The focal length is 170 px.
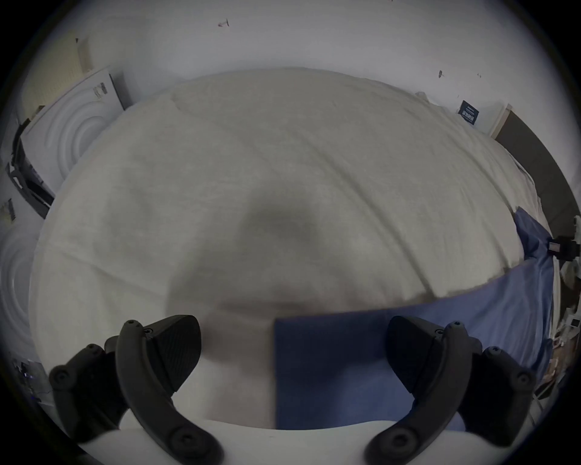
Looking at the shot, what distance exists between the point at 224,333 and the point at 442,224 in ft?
0.646

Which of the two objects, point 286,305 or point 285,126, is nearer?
point 286,305

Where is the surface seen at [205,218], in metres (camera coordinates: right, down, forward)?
(-0.065, -0.011, 0.120)

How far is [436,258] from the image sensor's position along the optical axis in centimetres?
10.6

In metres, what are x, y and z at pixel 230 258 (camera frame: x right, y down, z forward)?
(-0.039, 0.016, 0.107)

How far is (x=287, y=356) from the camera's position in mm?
81

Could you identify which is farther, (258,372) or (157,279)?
(157,279)

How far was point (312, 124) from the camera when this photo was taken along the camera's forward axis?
7.27 inches

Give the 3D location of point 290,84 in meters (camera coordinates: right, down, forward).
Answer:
(-0.002, -0.332, 0.290)

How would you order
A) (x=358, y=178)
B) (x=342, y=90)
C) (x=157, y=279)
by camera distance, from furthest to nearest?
1. (x=342, y=90)
2. (x=358, y=178)
3. (x=157, y=279)

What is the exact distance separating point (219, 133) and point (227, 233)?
14.3 centimetres

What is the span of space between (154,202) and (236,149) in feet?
0.320

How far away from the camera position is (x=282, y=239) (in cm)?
11.3

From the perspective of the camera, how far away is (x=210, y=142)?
16.6 centimetres

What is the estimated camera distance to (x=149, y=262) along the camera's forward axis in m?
0.102

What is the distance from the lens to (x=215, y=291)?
97 mm

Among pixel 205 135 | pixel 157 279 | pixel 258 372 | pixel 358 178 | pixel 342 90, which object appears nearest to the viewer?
pixel 258 372

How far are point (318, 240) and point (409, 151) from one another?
7.21 inches

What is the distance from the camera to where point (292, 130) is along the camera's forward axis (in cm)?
17.6

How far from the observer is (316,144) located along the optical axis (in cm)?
16.3

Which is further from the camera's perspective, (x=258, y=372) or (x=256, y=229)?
(x=256, y=229)

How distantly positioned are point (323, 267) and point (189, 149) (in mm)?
191

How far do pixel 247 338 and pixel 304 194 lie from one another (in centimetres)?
10.7
